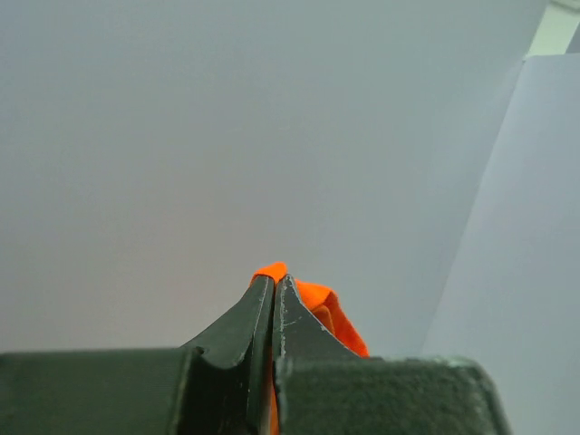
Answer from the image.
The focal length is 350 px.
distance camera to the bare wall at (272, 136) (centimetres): 56.2
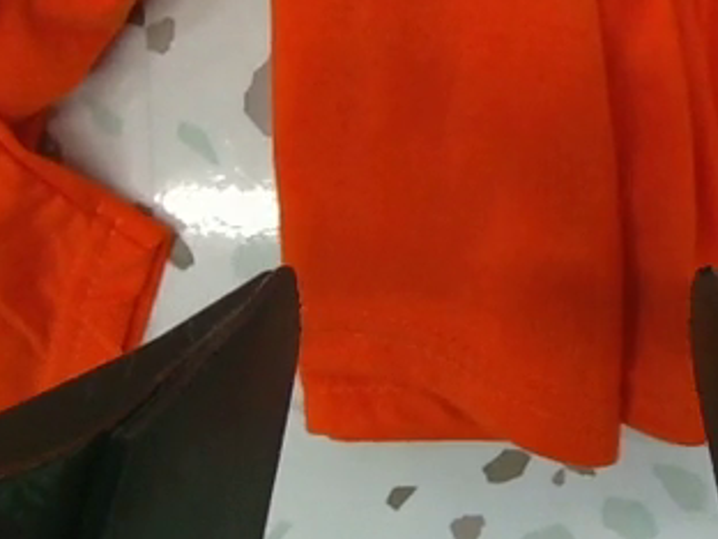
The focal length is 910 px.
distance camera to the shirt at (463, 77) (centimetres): 18.6
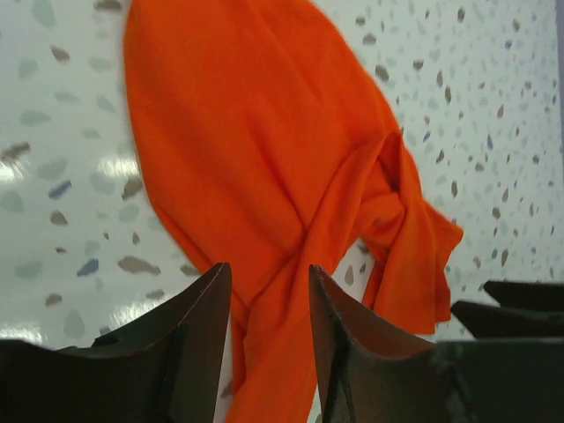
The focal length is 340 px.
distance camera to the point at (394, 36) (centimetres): 38.7
